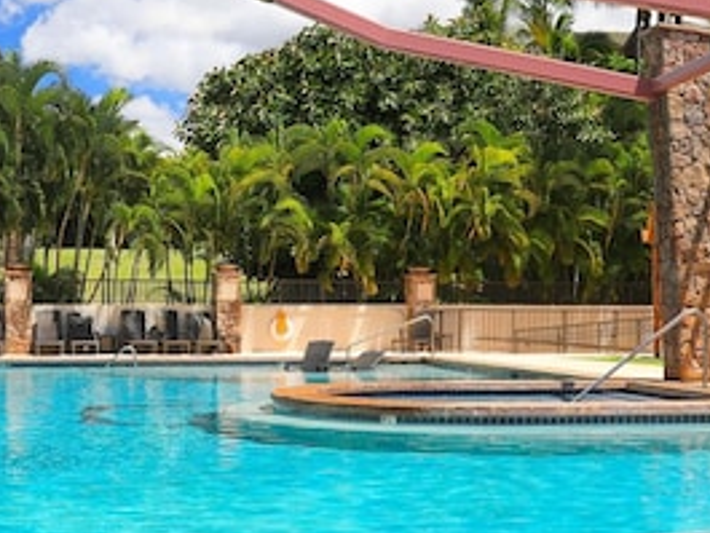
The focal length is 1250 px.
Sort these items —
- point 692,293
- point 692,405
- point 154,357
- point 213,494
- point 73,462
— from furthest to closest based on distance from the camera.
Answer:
1. point 154,357
2. point 692,293
3. point 692,405
4. point 73,462
5. point 213,494

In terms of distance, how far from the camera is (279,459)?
973cm

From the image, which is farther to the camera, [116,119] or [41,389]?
[116,119]

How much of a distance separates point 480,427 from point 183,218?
1523 centimetres

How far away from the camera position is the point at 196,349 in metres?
25.1

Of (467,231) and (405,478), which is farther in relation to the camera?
(467,231)

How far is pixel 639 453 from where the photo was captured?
416 inches

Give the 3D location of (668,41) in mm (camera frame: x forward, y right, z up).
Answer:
(16059, 3766, 2728)

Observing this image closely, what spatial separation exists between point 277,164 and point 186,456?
57.4 feet

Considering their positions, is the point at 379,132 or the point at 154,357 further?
the point at 379,132

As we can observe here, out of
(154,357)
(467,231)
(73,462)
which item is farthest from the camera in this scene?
(467,231)

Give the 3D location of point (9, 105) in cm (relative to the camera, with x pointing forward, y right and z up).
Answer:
(2451, -689, 322)

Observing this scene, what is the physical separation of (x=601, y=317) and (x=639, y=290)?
2.38 metres

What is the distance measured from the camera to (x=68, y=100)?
2512 cm

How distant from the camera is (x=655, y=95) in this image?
631 inches

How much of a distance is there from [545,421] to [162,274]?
53.1 feet

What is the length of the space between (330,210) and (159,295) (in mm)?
4150

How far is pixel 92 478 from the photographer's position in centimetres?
858

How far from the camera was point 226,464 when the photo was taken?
9.36m

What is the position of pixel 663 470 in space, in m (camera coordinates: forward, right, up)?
(9.54, 2.24, -1.50)

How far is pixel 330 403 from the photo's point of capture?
12.0 metres

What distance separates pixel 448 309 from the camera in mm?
26524

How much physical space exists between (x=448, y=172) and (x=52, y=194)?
8614 mm
